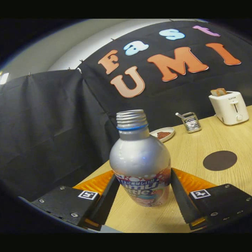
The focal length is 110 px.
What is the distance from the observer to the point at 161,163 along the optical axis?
0.097m

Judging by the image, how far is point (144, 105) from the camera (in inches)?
40.64

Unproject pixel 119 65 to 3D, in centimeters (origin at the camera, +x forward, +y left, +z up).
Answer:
(98.7, 8.4, 67.7)

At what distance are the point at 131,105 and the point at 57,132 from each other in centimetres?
80.4

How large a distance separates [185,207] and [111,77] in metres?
1.268

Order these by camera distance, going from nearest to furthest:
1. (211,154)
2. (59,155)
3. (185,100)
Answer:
(211,154), (185,100), (59,155)

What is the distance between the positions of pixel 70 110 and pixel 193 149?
1.193 meters

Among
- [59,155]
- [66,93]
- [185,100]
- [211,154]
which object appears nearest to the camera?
[211,154]

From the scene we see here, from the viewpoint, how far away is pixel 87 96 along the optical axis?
1315 mm

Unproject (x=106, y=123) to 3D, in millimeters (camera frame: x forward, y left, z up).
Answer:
(1367, 239, 37)

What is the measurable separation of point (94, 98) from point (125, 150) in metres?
1.375

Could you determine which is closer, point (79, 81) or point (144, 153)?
point (144, 153)

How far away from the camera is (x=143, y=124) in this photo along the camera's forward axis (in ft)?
0.330

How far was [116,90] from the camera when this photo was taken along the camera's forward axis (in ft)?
3.817

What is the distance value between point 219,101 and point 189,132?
25.4cm

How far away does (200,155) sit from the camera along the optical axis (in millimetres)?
329

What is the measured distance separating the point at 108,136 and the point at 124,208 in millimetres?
1143

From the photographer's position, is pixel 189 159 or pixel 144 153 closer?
pixel 144 153

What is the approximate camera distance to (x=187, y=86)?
0.699 meters

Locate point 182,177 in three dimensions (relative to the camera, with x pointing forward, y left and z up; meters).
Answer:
(0.100, -0.059, -0.063)

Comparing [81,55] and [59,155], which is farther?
[81,55]

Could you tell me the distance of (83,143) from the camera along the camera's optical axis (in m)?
1.161

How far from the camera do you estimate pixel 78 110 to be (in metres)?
1.209
